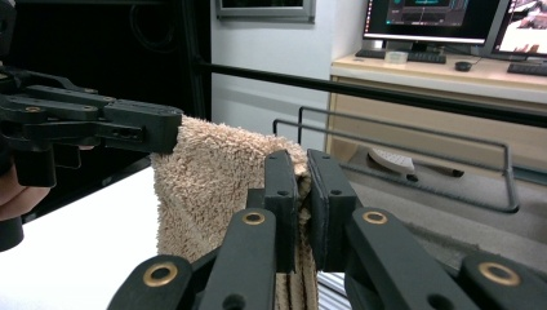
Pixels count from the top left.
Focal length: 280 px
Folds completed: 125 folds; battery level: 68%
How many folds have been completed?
125 folds
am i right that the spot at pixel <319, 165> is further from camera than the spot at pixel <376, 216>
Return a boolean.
True
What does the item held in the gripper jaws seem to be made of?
Terry cloth fabric
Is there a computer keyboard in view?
Yes, there is a keyboard on the desk in the background.
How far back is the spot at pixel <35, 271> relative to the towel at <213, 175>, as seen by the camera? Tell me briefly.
Roughly 279 millimeters farther from the camera.
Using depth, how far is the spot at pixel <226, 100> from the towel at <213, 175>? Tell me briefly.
Somewhere around 1806 millimeters.
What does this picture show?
Two black grippers hold a fuzzy beige cloth above a white surface, with a desk and computer screens in the background.
